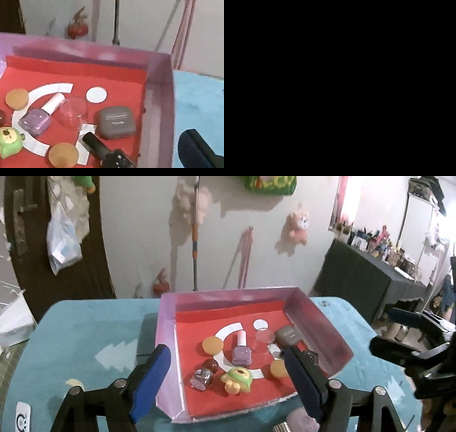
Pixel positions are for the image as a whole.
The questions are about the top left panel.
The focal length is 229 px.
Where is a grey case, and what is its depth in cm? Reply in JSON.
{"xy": [115, 123], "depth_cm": 29.8}
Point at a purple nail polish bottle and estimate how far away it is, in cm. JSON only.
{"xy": [36, 120], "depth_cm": 30.8}
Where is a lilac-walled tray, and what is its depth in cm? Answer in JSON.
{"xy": [158, 106], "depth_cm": 34.0}
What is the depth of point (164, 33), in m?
1.255
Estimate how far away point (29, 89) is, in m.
0.380
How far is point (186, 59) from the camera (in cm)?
130.3
